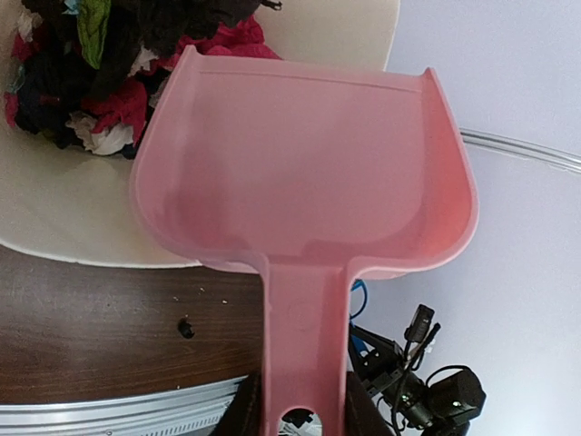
Query: camera to the surface at (45, 352) distance pls
Give it in inches. Tell me briefly.
Result: Roughly 10.8 inches.
Query: Can you tell how far the surface at (522, 282) is from the camera (inches)? Tell me briefly.
Result: 22.7 inches.
Query: If I drew a straight line from the surface at (512, 34) to the surface at (522, 282), how long would it be (inches)? Tell me briefly.
Result: Roughly 21.2 inches.
Query: What is the distance between the camera and the surface at (433, 44) (inches)? Tell me briefly.
Result: 20.7 inches or so.
Query: Tell me how far into the scene the surface at (215, 297) sits, measured from the camera. Give it in inches. Tell me briefly.
Result: 19.1 inches, roughly.
Query: Estimate depth: the surface at (409, 277). Give it in inches. Answer in a sentence.
Result: It's about 29.1 inches away.
Query: What's the distance from my viewpoint to the surface at (512, 34) (inches)? Tell me briefly.
Result: 15.7 inches, roughly.
Query: Work out how far the surface at (393, 62) is from the camera's viewpoint. Give it in inches. Answer in a sentence.
Result: Its depth is about 24.4 inches.
